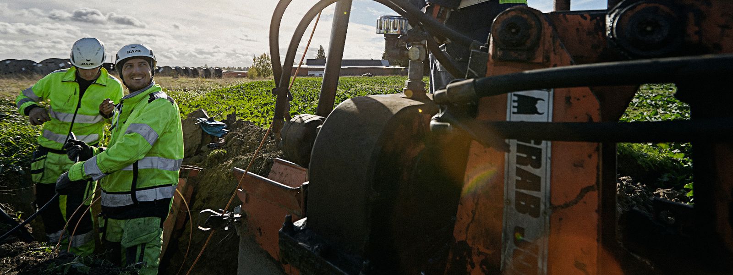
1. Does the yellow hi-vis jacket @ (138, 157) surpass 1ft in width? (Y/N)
Y.
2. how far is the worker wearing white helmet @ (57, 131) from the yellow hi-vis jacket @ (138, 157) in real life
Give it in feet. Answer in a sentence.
The yellow hi-vis jacket @ (138, 157) and the worker wearing white helmet @ (57, 131) sit about 5ft from each other.
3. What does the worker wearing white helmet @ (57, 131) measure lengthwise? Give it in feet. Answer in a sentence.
At full length, the worker wearing white helmet @ (57, 131) measures close to 6ft.
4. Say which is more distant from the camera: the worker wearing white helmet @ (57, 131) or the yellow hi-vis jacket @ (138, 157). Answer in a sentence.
Looking at the worker wearing white helmet @ (57, 131) and the yellow hi-vis jacket @ (138, 157), the one further back is the worker wearing white helmet.
